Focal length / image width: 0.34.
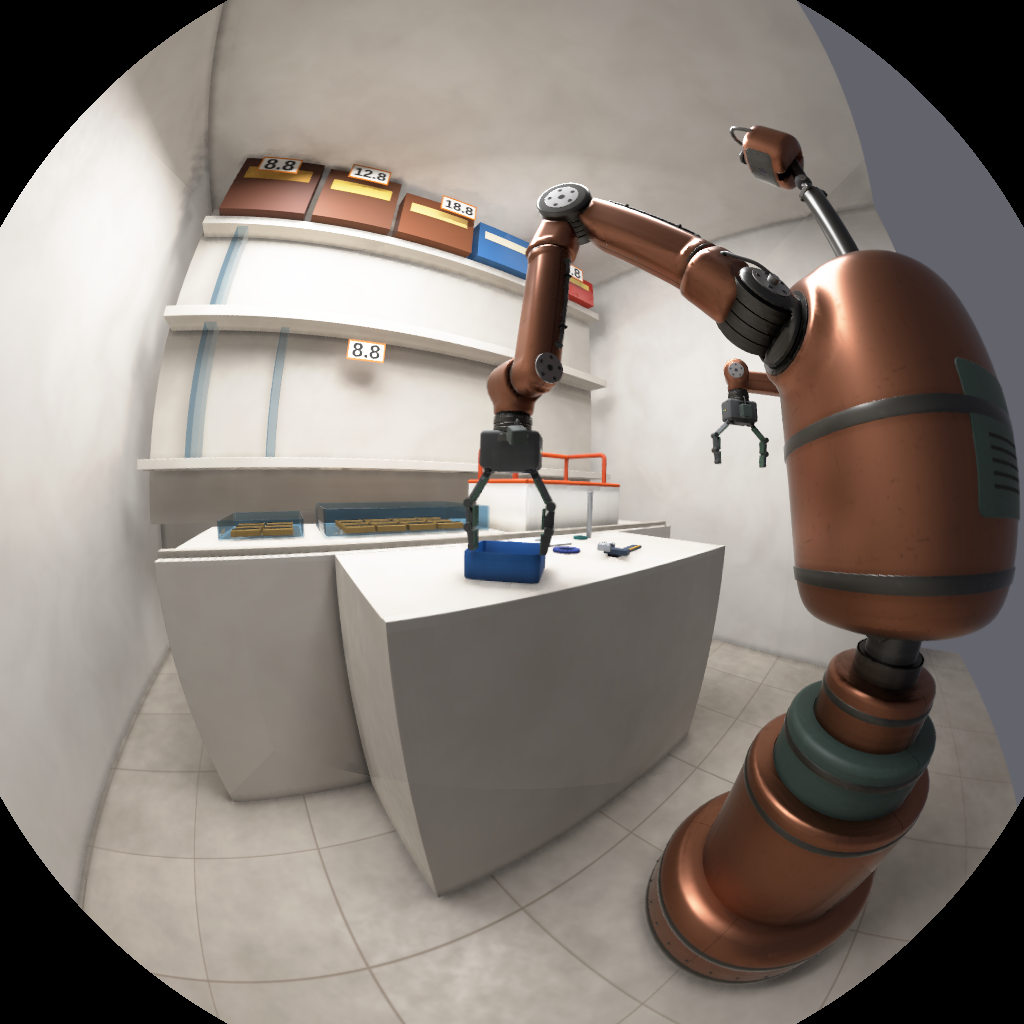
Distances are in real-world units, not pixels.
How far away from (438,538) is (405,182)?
77.75 inches

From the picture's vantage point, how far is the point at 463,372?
184.1 centimetres

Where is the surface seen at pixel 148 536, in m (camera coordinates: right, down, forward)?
(-1.865, 0.126, 1.118)

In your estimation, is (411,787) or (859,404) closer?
(859,404)

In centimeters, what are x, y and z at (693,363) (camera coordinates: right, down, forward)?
(114.7, -93.9, 189.4)

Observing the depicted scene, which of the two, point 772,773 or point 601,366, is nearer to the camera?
point 772,773

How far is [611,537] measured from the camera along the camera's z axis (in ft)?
3.77

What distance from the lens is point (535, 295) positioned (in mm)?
467

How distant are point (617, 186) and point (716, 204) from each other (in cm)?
60.6

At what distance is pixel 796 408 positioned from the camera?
34.2 cm

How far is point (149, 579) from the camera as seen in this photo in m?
1.08

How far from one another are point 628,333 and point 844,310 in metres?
2.37

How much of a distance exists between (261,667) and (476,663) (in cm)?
59.3

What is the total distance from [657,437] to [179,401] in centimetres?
268.7

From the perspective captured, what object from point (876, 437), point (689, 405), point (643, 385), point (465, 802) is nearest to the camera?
point (876, 437)

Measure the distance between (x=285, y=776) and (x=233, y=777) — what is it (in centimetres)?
15.8

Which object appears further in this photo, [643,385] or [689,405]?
[643,385]

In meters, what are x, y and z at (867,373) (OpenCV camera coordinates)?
(0.372, -0.145, 0.213)

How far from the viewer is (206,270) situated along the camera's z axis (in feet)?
3.10

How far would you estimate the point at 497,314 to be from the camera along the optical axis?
1934 mm

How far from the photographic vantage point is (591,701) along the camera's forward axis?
0.61 metres

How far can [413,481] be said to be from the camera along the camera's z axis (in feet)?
5.67

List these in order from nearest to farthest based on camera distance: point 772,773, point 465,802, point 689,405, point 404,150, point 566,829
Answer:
point 772,773
point 465,802
point 566,829
point 404,150
point 689,405
